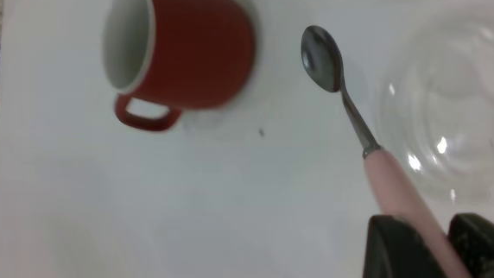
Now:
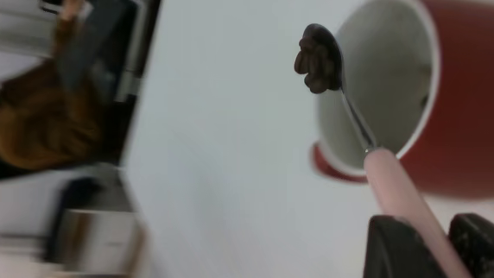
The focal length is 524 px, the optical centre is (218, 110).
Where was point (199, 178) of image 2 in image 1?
[52, 227]
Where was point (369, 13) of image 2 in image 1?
[120, 2]
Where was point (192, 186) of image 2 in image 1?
[48, 239]
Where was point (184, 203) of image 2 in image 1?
[43, 258]
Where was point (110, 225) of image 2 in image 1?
out of view
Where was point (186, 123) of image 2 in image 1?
[34, 189]
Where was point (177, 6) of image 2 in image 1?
[11, 99]
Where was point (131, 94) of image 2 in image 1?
out of view
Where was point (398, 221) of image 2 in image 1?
on the gripper
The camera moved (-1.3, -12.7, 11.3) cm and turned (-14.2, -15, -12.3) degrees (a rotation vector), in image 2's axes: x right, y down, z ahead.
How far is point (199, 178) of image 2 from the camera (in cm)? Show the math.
Same point in image 1: (52, 227)
Lens distortion: small
With the camera's turn undone = (52, 227) rotated by (14.2, 15, 12.3) degrees = (190, 72)
Shift in y = 72 − 178 = -106 px
Pixels from centre = 72 − 110 = -38 px
Depth = (focal length × move down − pixels from centre × move ahead) / shift = (524 × (-12.7) − (-38) × 11.3) / (-106) = (-6654.8 − (-429.4)) / (-106) = -6225.4 / (-106) = 58.7 cm
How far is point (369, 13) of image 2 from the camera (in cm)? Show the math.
Same point in image 1: (120, 2)
Lens distortion: small
With the camera's turn undone = (120, 2) rotated by (14.2, 15, 12.3) degrees = (298, -147)
Shift in y = -147 − 13 = -160 px
Pixels from centre = -147 − 110 = -257 px
Depth = (focal length × move down − pixels from centre × move ahead) / shift = (524 × (-12.7) − (-257) × 11.3) / (-160) = (-6654.8 − (-2904.1)) / (-160) = -3750.7 / (-160) = 23.4 cm
